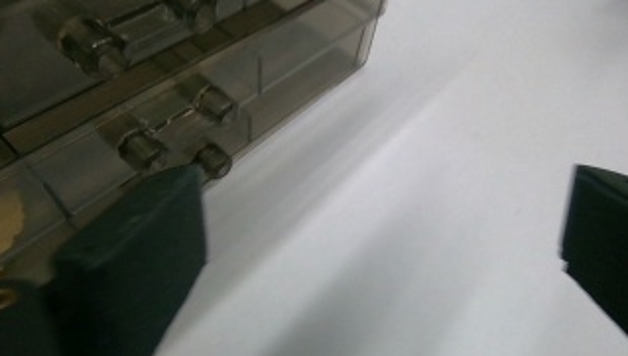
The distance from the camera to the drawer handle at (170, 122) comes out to 0.133 metres.
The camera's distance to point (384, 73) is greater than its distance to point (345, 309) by 0.069 metres.
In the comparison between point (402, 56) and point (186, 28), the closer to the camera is point (186, 28).
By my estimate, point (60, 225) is 0.127 metres from the camera.
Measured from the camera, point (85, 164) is 0.122 metres away.
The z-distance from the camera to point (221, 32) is 0.130 metres.
